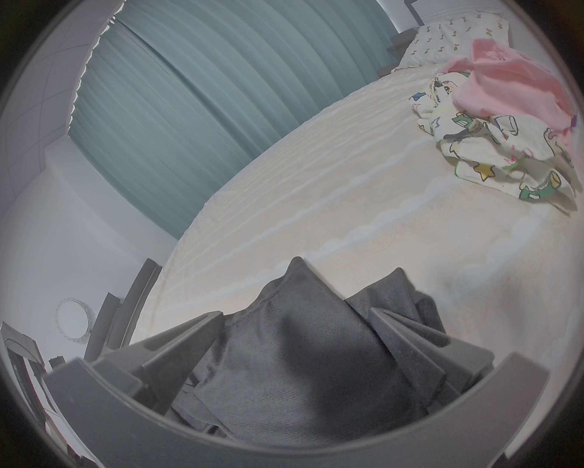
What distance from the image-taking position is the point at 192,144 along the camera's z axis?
3.745 feet

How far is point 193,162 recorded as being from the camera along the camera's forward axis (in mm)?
1264

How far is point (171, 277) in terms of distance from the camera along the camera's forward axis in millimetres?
513

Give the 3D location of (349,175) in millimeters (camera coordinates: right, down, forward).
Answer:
(76, -79, 199)

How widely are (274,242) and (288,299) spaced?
10.1 centimetres

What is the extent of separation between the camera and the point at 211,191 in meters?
1.496

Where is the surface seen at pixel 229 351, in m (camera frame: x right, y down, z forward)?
(-0.061, 0.111, 0.124)

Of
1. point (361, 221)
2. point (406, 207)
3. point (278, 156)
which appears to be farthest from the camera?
point (278, 156)

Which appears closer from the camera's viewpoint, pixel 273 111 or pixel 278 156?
pixel 278 156

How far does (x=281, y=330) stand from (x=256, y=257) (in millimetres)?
119

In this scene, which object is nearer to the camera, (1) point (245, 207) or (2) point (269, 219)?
(2) point (269, 219)

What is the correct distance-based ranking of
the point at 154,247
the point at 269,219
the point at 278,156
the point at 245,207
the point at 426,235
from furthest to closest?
the point at 154,247 → the point at 278,156 → the point at 245,207 → the point at 269,219 → the point at 426,235

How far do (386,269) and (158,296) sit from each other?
707 mm

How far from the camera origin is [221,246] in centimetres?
32.7

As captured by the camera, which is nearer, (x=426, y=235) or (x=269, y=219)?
(x=426, y=235)

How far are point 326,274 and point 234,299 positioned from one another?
0.128 meters

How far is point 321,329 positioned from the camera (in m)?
0.095

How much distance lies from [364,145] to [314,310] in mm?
253

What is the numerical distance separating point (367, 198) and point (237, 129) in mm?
1329

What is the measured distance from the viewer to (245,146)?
3.877 ft

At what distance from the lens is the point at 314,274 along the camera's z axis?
5.26 inches

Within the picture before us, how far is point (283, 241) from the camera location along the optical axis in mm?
199

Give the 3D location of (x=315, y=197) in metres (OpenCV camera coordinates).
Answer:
(0.032, -0.052, 0.216)
